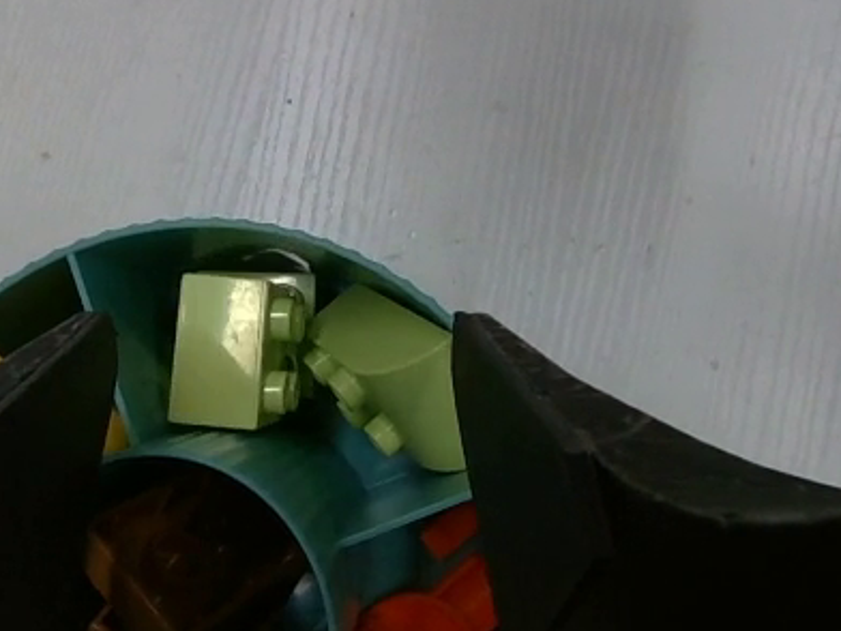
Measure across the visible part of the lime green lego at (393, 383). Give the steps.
Physical size: about 2.9 cm
Edge pixels: (366, 433), (428, 322)
Size in pixels = sqrt((428 - 366)^2 + (433 - 322)^2) = 127 px
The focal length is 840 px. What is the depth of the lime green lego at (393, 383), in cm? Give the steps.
Distance = focal length * physical size / size in pixels = 840 * 2.9 / 127 = 19.2 cm
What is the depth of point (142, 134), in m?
0.275
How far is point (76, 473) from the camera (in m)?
0.127
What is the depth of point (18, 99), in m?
0.283
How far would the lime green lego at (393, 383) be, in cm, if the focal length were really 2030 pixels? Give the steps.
Distance = focal length * physical size / size in pixels = 2030 * 2.9 / 127 = 46.4 cm
